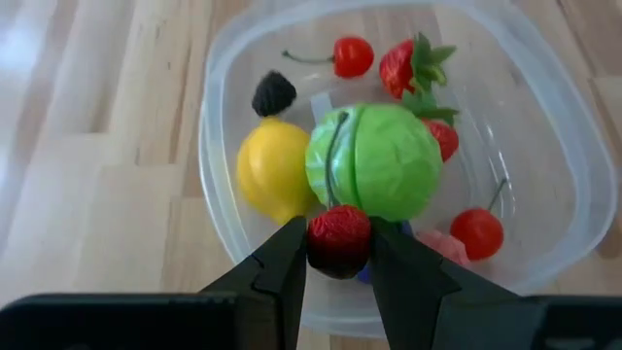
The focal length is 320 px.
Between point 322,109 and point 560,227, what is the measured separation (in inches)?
5.85

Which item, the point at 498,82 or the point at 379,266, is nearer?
the point at 379,266

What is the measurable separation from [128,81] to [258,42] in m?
0.090

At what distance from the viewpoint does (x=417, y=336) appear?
0.068m

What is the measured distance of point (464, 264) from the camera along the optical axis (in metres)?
0.142

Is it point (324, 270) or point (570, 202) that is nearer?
point (324, 270)

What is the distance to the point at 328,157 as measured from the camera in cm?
11.2

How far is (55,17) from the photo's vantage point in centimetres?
22.3

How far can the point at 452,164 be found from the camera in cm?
18.2

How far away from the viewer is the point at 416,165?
0.106 meters

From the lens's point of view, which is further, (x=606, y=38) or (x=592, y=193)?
(x=606, y=38)

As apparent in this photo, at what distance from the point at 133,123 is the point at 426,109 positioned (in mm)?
176

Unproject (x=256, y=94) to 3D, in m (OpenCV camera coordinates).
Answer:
(-0.033, -0.048, 0.181)

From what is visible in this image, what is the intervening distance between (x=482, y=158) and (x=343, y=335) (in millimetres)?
126

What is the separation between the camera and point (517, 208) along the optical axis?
173mm

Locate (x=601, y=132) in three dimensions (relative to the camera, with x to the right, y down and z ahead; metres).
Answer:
(0.177, -0.027, 0.191)

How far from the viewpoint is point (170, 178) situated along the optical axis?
0.188m
